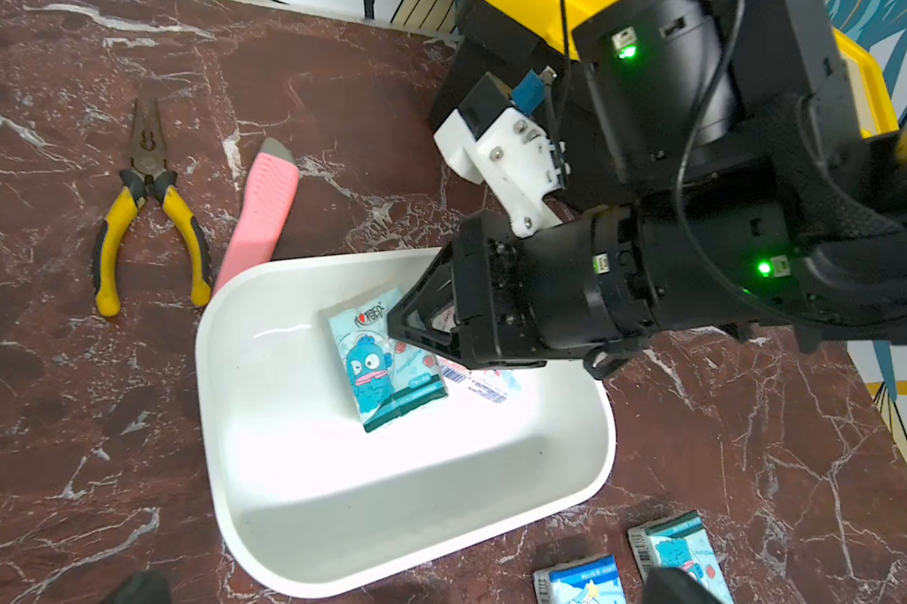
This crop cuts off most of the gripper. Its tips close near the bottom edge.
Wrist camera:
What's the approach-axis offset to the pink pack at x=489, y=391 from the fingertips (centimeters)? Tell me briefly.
23.0 centimeters forward.
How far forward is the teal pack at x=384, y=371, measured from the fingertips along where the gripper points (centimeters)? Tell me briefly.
Close to 20.1 centimeters.
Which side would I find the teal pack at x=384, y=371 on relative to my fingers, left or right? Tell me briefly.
Going by the photo, left.
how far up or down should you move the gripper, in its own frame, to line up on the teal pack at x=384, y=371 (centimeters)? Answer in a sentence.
You'd move 8.8 centimeters down.
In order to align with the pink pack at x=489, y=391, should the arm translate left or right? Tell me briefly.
Right, as far as I can tell.
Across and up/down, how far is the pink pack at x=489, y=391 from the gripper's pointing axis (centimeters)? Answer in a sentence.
The gripper should go 6.0 centimeters right and 12.3 centimeters down.
